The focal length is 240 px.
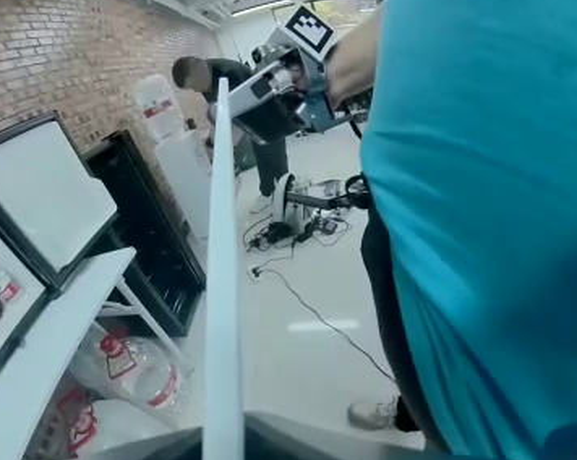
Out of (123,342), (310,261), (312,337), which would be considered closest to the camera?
(123,342)

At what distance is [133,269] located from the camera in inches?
33.59

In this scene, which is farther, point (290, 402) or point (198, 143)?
point (198, 143)

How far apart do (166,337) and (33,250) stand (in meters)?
0.618

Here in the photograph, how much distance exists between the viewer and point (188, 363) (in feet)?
3.153

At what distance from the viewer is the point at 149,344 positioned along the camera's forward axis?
751 mm

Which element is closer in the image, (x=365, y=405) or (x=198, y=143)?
(x=365, y=405)

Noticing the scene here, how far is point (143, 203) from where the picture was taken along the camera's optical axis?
1.057 metres

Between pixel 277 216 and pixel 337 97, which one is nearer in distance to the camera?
pixel 337 97

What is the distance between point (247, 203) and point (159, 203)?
1315 millimetres

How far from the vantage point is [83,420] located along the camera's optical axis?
420 millimetres

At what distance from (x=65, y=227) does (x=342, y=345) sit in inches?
46.81

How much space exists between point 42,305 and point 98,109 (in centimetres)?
136.6

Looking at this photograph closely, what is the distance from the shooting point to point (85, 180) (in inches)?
25.23

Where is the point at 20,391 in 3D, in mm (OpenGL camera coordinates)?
(-543, -311, -229)

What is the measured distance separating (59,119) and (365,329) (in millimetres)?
1490

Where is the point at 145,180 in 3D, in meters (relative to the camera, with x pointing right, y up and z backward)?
(-0.645, 0.263, -1.032)

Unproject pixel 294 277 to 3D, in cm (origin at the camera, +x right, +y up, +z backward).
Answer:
(4.0, -28.1, -147.4)

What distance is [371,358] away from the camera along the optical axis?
1000mm

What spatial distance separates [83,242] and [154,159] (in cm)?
127.4

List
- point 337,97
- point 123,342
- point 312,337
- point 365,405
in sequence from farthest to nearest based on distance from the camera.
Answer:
point 312,337 → point 365,405 → point 123,342 → point 337,97

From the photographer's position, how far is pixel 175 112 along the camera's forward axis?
1.563m

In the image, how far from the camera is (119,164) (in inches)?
37.15
